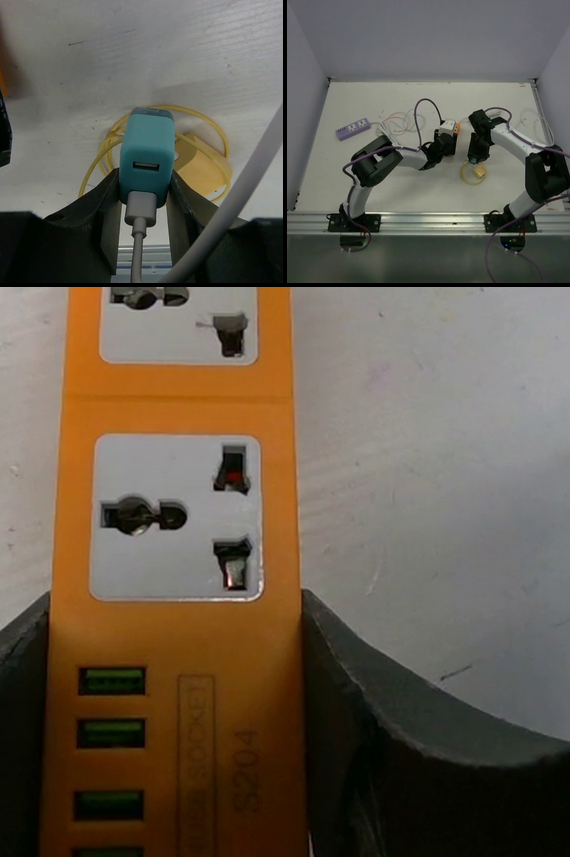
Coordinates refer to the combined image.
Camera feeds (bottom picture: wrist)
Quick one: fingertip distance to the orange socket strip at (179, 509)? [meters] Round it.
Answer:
0.03 meters
